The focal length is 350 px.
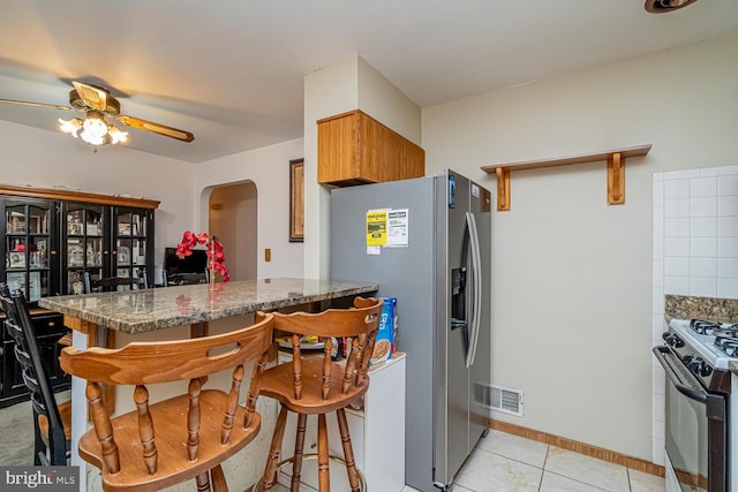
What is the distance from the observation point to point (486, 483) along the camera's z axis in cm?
192

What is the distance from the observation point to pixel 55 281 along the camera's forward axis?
3.20 metres

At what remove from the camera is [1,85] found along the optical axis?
2.48 m

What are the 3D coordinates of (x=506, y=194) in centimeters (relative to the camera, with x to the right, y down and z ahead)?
(97, -37, 249)

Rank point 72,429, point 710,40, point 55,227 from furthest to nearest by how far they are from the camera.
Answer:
1. point 55,227
2. point 710,40
3. point 72,429

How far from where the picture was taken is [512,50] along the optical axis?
2074 millimetres

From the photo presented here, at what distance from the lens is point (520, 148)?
247 centimetres

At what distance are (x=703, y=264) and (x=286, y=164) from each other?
345 centimetres

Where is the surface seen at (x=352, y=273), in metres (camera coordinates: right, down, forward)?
(-0.10, 0.17, 2.11)

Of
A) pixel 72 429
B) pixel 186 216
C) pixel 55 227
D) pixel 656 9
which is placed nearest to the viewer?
pixel 72 429

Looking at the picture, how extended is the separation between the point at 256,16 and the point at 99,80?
1.43m

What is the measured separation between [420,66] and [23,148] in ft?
12.1

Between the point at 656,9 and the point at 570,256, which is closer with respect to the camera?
the point at 656,9

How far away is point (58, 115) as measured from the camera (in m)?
3.04

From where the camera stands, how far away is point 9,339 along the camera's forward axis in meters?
2.88

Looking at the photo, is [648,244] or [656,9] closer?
[656,9]

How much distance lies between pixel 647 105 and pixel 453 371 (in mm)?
1933

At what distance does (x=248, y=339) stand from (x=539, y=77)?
249 centimetres

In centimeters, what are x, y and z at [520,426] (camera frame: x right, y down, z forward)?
(104, 124, 241)

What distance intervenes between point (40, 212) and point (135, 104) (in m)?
1.41

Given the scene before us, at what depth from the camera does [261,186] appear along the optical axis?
4023 millimetres

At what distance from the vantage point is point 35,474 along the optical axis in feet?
4.21
